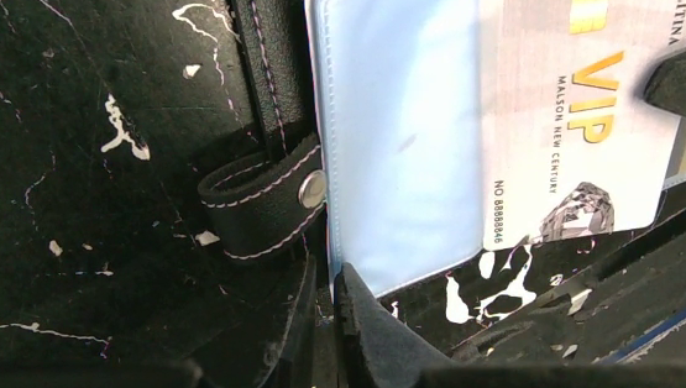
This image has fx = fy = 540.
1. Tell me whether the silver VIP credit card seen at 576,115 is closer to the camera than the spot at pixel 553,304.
Yep.
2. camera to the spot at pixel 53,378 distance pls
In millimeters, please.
32 mm.
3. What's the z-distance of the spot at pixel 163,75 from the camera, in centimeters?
11.1 cm.
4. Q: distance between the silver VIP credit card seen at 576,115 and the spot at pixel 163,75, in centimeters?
10.7 cm.
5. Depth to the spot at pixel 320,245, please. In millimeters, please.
149 mm.
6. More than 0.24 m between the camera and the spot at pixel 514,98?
Nope.
